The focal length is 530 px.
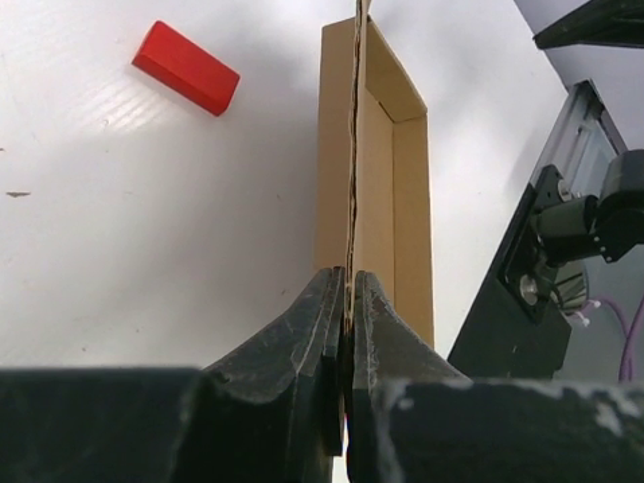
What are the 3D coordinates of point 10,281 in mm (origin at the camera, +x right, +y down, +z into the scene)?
(-141, 18, 252)

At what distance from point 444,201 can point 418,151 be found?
0.085 m

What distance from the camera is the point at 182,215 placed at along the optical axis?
0.309 metres

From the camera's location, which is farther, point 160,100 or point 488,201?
point 488,201

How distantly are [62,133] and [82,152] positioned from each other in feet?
0.043

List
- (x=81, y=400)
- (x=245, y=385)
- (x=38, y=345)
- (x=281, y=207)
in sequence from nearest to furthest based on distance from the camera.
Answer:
1. (x=81, y=400)
2. (x=245, y=385)
3. (x=38, y=345)
4. (x=281, y=207)

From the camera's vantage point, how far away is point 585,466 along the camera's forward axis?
0.030 metres

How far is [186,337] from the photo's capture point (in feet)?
0.969

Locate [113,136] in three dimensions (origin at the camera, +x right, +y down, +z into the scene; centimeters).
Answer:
(-11.3, -5.7, 29.4)

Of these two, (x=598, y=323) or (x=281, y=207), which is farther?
(x=598, y=323)

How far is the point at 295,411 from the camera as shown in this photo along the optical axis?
56 millimetres

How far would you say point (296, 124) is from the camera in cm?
37.5

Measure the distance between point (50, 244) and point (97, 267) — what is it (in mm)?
24

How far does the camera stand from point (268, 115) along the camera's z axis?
0.362 meters

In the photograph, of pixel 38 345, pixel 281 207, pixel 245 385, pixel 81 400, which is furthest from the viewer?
pixel 281 207

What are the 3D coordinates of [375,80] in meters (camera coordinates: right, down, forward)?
(0.037, -0.111, 0.355)

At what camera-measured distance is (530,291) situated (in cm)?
50.4

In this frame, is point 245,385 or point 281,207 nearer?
point 245,385

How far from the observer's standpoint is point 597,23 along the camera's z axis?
266 millimetres

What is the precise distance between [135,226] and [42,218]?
0.044 metres

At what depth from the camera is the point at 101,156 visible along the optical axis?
0.946 feet

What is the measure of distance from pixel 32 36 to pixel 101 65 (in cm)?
3.4

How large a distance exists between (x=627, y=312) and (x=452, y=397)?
72.0cm
